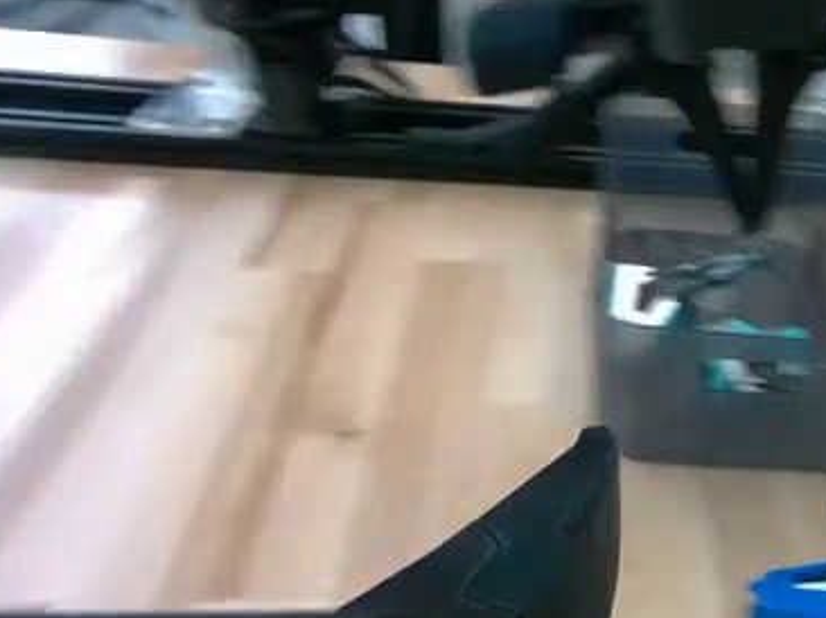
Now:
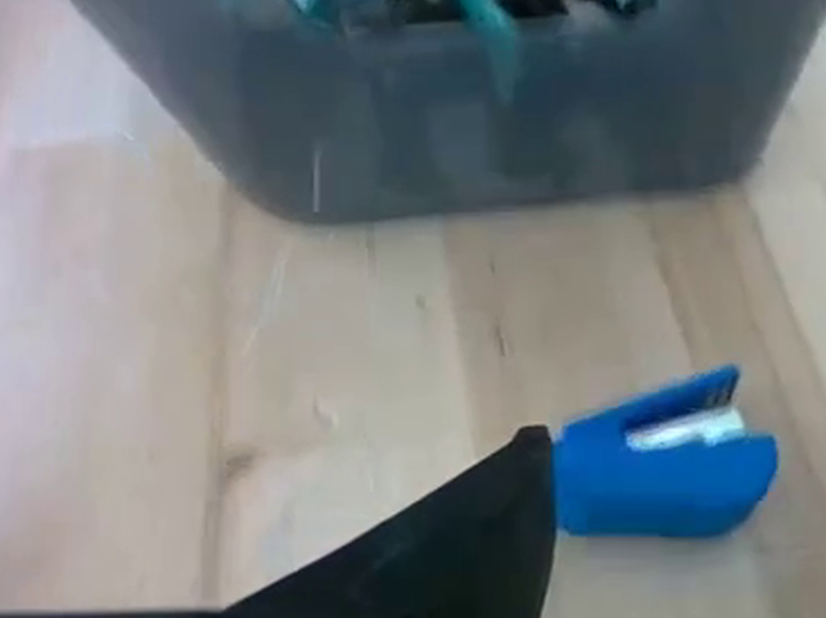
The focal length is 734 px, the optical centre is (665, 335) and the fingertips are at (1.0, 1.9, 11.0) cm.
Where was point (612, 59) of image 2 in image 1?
[784, 406]
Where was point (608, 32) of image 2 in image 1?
[788, 396]
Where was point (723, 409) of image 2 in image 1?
out of view
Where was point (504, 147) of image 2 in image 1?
[733, 437]
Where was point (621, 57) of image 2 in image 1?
[789, 406]
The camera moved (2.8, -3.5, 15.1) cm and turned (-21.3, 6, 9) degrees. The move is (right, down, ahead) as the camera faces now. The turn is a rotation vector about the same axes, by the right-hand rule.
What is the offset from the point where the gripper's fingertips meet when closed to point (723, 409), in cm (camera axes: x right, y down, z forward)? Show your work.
Match in image 1: out of view, so can't triangulate
Estimated depth ≈ 13.2 cm
Right of the camera = (x - centre x) * depth / focal length = (723 - 665) * 13.2 / 734 = 1.0 cm
Down from the camera = (y - centre y) * depth / focal length = (409 - 335) * 13.2 / 734 = 1.3 cm
From the fingertips = (right, down, depth) - fingertips = (1.0, 1.3, 13.2) - (1.0, 1.9, 11.0) = (0.0, -0.6, 2.2) cm
Between the fingers? no
